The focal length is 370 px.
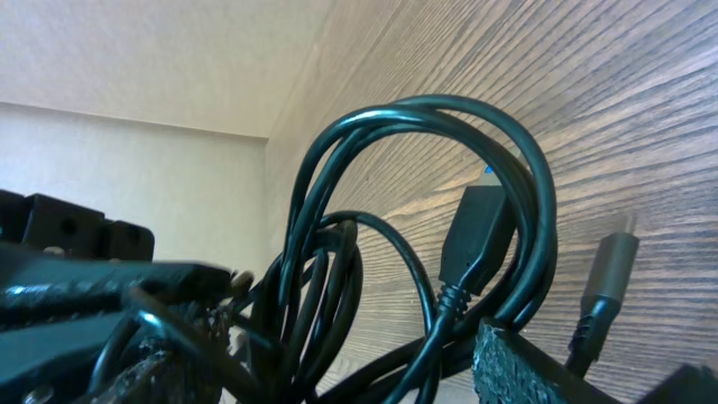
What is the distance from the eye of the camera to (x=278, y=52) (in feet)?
2.239

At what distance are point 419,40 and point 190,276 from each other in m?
0.330

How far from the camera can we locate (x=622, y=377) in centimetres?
18.0

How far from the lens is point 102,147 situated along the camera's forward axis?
866 millimetres

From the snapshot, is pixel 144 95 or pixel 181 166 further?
pixel 181 166

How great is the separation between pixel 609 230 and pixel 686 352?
6.0 centimetres

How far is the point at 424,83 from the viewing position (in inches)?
13.56

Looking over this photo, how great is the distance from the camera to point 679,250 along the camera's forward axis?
16.1 centimetres

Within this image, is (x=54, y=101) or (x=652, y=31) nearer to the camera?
(x=652, y=31)

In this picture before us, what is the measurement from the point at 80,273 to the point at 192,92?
0.778 metres

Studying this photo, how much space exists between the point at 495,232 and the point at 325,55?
56.6cm

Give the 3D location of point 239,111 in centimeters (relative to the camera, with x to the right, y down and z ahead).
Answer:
(-27.5, -20.9, 85.9)

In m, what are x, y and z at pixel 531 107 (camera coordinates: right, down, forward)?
(0.113, -0.060, 0.235)

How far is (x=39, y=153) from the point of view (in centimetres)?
81.7

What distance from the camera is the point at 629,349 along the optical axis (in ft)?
0.582

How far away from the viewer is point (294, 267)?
0.124m

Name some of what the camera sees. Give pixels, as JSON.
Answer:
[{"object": "flat rectangular plug", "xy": [482, 229]}, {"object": "slimmer plug", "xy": [613, 269]}]

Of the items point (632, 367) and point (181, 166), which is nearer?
point (632, 367)
